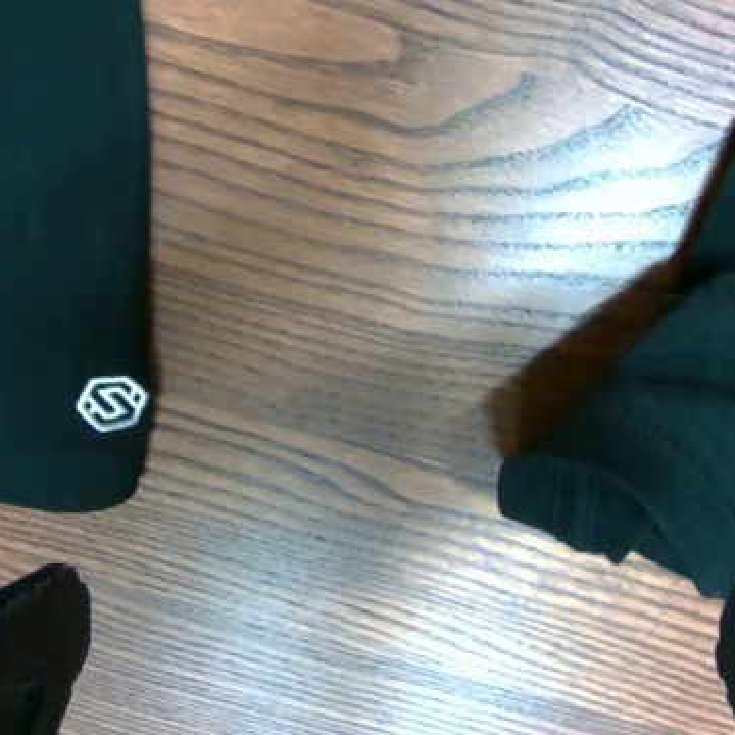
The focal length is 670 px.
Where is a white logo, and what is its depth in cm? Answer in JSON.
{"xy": [113, 399], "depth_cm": 19.8}
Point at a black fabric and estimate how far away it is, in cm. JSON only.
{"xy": [19, 70], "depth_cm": 18.7}
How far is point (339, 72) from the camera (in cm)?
18.9
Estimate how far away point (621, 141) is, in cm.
19.1
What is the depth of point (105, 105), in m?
0.19
